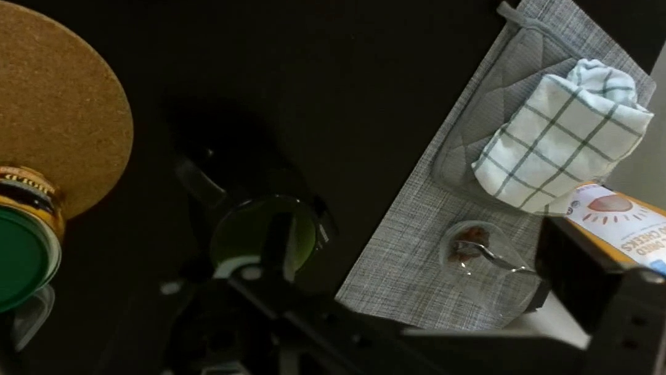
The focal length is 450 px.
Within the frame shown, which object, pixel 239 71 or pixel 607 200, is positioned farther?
pixel 607 200

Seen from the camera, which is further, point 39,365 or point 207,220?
point 39,365

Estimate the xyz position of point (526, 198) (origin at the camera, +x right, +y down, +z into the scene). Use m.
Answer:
(0.224, 0.012, 0.528)

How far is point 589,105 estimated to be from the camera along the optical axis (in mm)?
468

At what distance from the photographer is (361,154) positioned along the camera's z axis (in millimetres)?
476

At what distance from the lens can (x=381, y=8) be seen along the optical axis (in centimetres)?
40.5

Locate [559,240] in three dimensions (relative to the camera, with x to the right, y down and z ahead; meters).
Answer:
(0.073, 0.017, 0.146)

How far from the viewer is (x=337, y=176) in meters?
0.479

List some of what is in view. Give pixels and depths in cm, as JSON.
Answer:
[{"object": "can", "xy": [23, 192], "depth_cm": 32.2}, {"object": "tan disc", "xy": [23, 90], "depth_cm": 32.6}]

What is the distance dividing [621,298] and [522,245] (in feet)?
1.982

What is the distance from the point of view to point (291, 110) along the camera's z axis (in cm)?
42.0

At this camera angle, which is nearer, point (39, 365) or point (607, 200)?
point (39, 365)

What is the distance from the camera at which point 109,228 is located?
0.410 metres

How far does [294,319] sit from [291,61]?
0.338 meters

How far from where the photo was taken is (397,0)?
40.7cm

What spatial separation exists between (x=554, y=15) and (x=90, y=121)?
18.20 inches

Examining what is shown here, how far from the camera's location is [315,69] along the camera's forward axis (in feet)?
1.345

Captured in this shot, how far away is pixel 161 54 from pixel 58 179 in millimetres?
132
